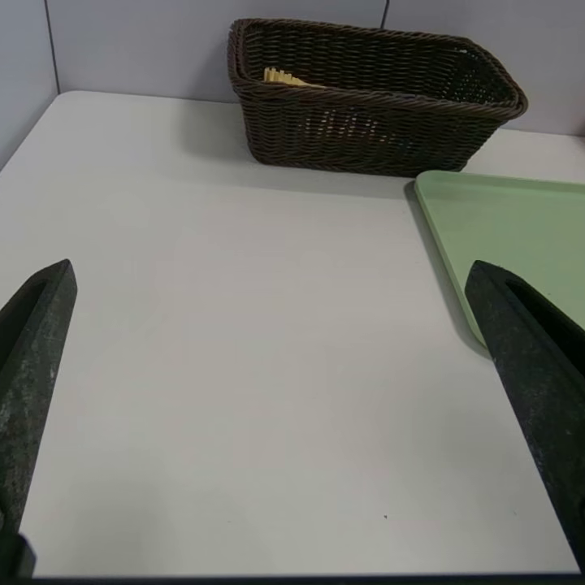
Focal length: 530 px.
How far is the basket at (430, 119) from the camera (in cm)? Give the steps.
Physical size ≈ 26.7 cm
Opposite edges: (233, 87), (518, 116)
Size in pixels = √((518 − 233)² + (116 − 87)²) = 286 px
Distance from the camera = focal length × physical size ÷ size in pixels = 530 × 26.7 ÷ 286 = 49.5 cm
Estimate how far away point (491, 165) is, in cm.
60.2
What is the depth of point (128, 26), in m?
0.637
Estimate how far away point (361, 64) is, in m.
0.633
